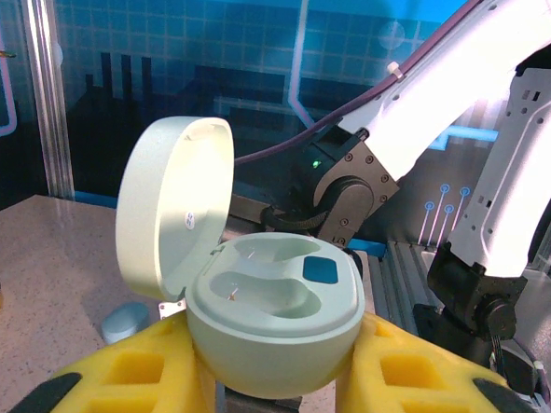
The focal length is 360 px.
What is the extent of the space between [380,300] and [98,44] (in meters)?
0.696

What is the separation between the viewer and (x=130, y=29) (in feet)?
2.196

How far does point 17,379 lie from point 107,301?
0.448 feet

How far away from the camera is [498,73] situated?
272mm

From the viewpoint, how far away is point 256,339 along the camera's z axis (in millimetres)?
64

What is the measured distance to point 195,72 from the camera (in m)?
0.682

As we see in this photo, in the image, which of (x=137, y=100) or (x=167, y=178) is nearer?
(x=167, y=178)

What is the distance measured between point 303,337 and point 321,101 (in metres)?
0.642

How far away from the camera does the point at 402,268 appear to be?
645mm

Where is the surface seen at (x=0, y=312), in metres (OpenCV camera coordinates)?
(-0.344, 0.133, 0.443)

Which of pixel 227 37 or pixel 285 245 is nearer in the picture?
pixel 285 245

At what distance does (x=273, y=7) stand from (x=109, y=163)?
0.469 metres

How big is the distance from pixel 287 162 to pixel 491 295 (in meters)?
0.437

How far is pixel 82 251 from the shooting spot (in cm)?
58.9

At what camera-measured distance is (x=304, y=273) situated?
0.082 meters

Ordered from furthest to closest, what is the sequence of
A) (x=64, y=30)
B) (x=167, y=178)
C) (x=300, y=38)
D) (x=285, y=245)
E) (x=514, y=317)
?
(x=64, y=30)
(x=300, y=38)
(x=514, y=317)
(x=285, y=245)
(x=167, y=178)

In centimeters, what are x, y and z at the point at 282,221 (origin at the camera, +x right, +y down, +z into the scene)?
(0.5, 1.2, 28.9)

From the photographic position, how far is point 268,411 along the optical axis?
0.272m

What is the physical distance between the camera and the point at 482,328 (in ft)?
1.251

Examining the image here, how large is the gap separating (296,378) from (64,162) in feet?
2.838

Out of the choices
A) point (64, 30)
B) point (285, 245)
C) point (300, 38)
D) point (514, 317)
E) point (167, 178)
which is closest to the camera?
point (167, 178)

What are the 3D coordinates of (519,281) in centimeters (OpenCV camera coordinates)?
(25.3, 7.7, 37.6)

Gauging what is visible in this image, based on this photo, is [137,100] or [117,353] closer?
[117,353]
